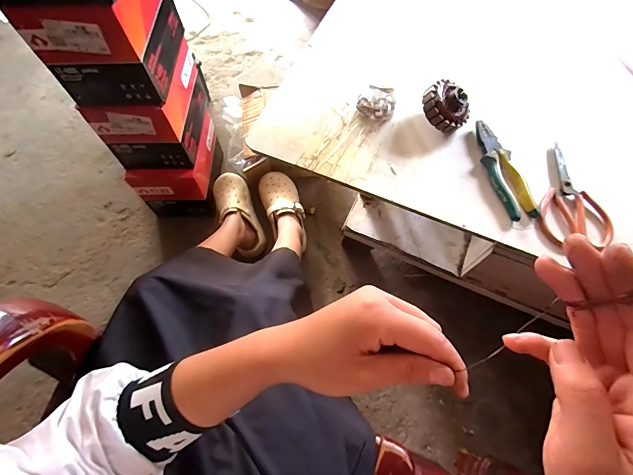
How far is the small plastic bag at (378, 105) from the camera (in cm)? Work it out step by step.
Edge pixels: (356, 103), (395, 103)
Real span parallel to the image plane ≈ 7.3 cm
Span in the image = 395 - 356 = 39 px
Focal length ≈ 340 px
Depth = focal length · real span / span in the image = 340 · 7.3 / 39 = 63.6 cm
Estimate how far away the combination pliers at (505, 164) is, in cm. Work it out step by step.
Edge pixels: (478, 120), (531, 218)
Real span parallel to the image plane ≈ 18.6 cm
Span in the image = √((531 - 478)² + (218 - 120)²) = 111 px
Depth = focal length · real span / span in the image = 340 · 18.6 / 111 = 57.0 cm
